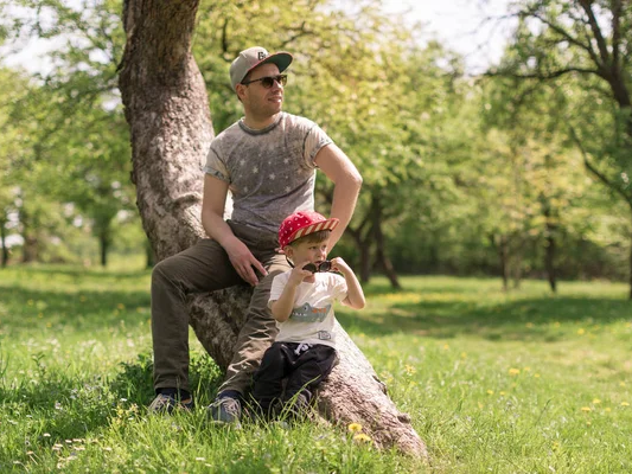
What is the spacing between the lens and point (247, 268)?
434 centimetres

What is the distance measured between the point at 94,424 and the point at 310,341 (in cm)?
147

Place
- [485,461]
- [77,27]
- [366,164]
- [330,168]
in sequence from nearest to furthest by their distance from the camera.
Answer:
[485,461]
[330,168]
[77,27]
[366,164]

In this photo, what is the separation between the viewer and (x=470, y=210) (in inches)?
998

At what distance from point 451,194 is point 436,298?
13.9 ft

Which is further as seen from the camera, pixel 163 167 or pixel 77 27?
pixel 77 27

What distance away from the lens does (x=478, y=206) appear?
25881mm

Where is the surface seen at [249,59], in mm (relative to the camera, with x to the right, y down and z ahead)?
(-463, -1236, 4391)

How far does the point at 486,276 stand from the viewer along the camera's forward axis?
152 ft

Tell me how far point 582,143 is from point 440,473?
14946 millimetres

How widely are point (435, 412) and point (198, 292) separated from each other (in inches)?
74.0

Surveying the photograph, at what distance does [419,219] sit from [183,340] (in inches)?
875

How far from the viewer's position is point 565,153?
78.5 ft

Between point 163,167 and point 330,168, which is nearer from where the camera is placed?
point 330,168

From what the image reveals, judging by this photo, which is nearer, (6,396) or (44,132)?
(6,396)

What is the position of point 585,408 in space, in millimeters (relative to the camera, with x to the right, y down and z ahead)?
(2534, 1613, 5905)

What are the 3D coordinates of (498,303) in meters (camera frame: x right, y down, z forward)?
(5.45, 2.00, 18.75)

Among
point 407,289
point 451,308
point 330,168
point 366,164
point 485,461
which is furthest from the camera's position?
point 407,289

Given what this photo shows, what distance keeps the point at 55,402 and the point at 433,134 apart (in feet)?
64.9

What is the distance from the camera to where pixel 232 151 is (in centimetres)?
456

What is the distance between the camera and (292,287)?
12.3 feet

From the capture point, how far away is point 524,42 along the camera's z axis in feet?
51.6

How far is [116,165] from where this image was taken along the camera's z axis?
17814 millimetres
